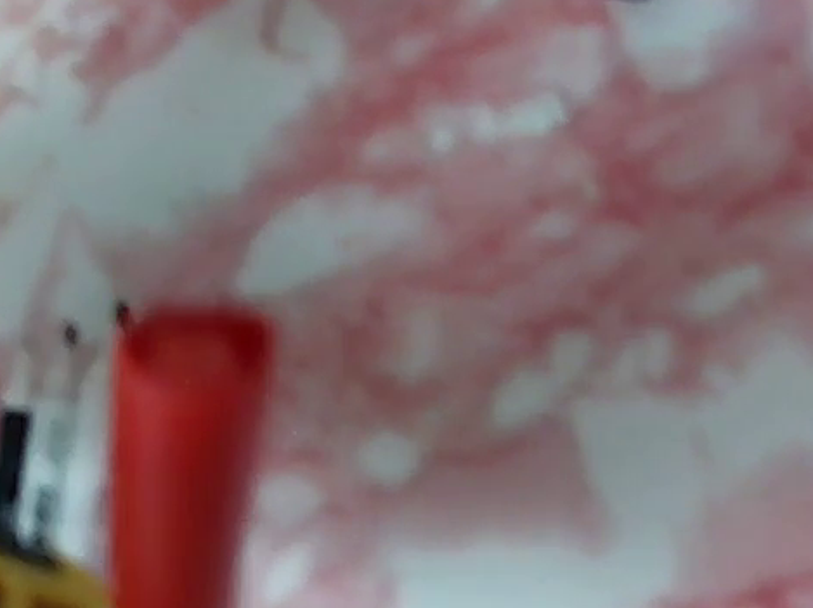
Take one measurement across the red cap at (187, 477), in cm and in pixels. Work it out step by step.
Real span ~ 1.5 cm
Endpoints: (110, 468), (251, 485)
Span in the image = sqrt((251 - 110)**2 + (485 - 468)**2) = 142 px
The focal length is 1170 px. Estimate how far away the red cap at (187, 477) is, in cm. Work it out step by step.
Distance = focal length * real span / span in the image = 1170 * 1.5 / 142 = 12.4 cm
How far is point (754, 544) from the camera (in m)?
0.197
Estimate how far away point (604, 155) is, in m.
0.238
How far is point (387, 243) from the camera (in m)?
0.281
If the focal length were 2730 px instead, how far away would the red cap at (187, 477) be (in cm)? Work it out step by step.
Distance = focal length * real span / span in the image = 2730 * 1.5 / 142 = 28.8 cm
